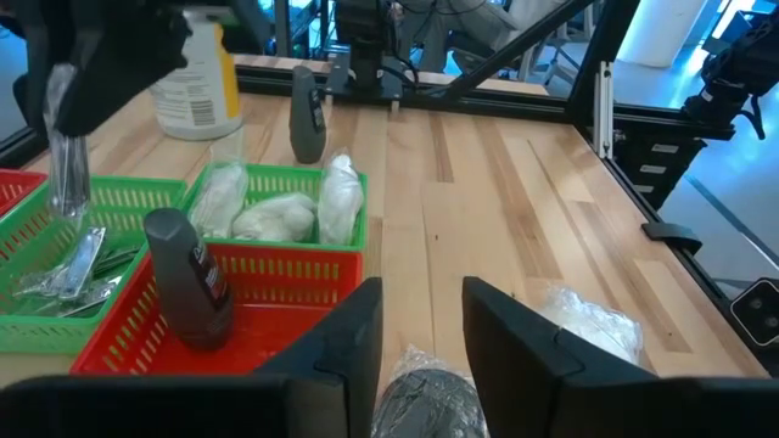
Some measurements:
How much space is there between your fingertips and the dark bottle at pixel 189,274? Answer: 180 millimeters
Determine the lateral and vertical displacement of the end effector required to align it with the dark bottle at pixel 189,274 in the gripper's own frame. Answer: left: 131 millimeters and down: 53 millimeters
